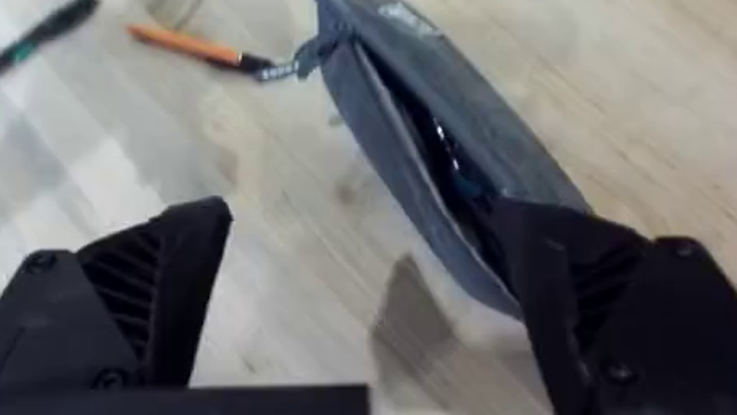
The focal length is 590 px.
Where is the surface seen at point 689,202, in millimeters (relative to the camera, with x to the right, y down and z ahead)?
(180, -3, 335)

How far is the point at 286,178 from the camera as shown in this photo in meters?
0.407

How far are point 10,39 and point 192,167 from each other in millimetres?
233

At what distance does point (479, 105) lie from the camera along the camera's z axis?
30.9cm

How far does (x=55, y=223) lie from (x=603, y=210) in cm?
39.7

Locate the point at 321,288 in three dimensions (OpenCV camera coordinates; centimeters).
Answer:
(-3.1, 5.2, 38.8)

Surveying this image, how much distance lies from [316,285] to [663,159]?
0.734 feet

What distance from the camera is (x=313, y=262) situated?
0.393 meters

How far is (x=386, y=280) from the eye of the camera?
377 mm

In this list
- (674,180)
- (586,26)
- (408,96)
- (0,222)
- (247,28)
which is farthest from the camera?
(0,222)

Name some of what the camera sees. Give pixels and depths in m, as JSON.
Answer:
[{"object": "bag", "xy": [441, 150], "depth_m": 0.297}]

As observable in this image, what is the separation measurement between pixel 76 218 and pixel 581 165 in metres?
0.367

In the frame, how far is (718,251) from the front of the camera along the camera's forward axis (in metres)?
0.328

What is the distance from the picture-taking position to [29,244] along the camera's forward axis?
1.511ft

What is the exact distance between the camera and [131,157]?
44.7 centimetres

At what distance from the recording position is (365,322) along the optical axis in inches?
14.84

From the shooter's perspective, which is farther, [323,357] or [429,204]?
[323,357]
